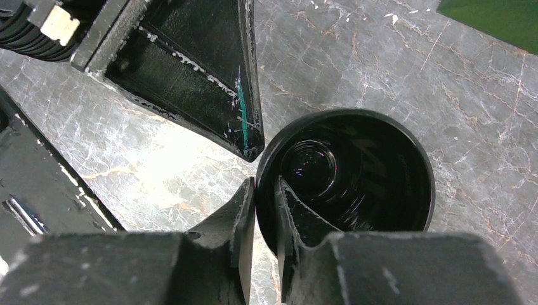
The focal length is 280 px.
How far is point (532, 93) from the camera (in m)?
0.242
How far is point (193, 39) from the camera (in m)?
0.106
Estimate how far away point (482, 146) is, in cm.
24.7
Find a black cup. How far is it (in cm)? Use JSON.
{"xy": [348, 157], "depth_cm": 18.7}
